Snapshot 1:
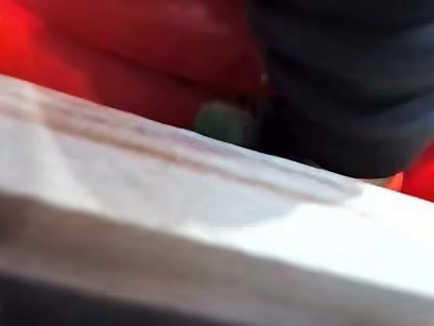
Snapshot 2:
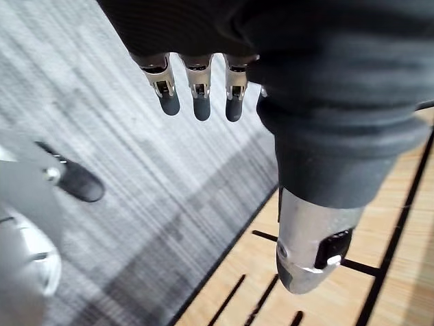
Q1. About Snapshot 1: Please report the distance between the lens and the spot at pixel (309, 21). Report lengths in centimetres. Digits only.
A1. 6.1

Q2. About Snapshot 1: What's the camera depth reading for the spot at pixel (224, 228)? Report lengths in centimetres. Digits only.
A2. 6.2

